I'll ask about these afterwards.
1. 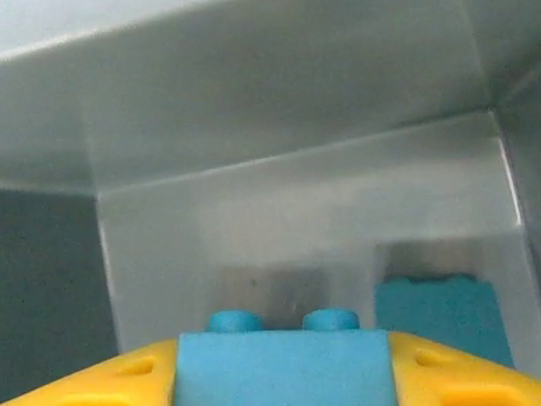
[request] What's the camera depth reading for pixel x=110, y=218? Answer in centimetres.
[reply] 17.6
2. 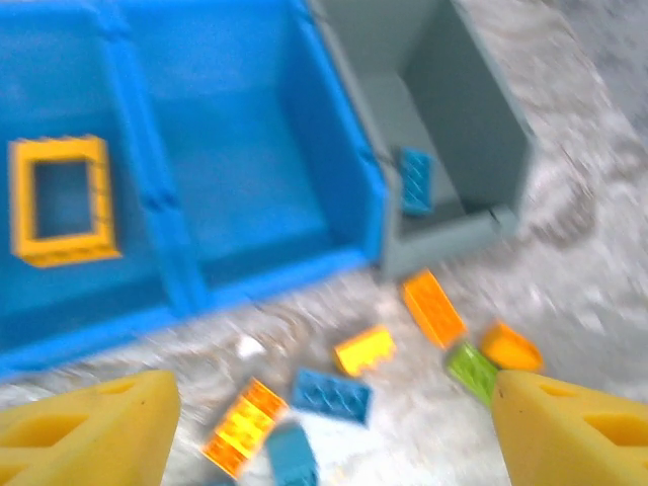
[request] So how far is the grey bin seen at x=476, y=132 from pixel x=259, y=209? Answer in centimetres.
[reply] 22.3
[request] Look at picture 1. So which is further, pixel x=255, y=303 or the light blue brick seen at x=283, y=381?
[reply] pixel x=255, y=303
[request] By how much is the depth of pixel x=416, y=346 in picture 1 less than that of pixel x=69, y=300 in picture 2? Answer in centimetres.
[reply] 22.9
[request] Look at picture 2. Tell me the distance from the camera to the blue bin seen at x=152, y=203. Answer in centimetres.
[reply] 24.7
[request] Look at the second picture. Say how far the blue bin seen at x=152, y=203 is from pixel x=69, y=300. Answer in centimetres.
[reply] 13.8
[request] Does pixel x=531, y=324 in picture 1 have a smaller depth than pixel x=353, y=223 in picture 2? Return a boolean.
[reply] true
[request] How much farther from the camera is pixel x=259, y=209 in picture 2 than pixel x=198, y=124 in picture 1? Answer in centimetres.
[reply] 26.8
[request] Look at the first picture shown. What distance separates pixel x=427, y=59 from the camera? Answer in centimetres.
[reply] 9.4
